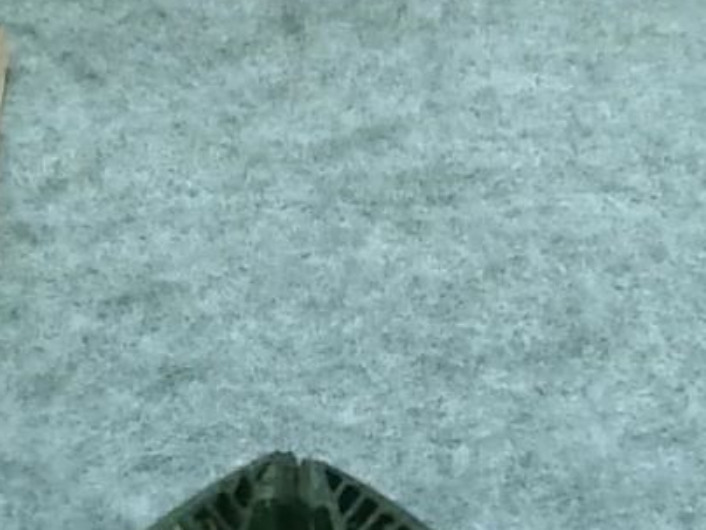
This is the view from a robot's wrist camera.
Q1. i need the depth for the spot at <474, 168>
No need to be exact. Don't use digits.
A1. Twenty centimetres

Q2. Find the distance between the spot at <313, 7> and the spot at <484, 261>. No need to be exact. Don't use digits.
A2. Nine centimetres

Q3. From the viewpoint of this shot, is the spot at <484, 261> under 40 centimetres away?
A3. Yes

Q4. 11 centimetres — is the spot at <607, 123> closer than that to the camera?
A4. No

Q5. what depth is the spot at <633, 509> at
No need to be exact. Don't use digits.
A5. Sixteen centimetres

Q6. Based on this photo, what's the distance between the spot at <474, 168> and the spot at <470, 317>? No need to be exact. Don't use digits.
A6. Four centimetres

Q7. Order the spot at <313, 7> and the spot at <701, 364> by distance to the camera: which is closest?
A7. The spot at <701, 364>

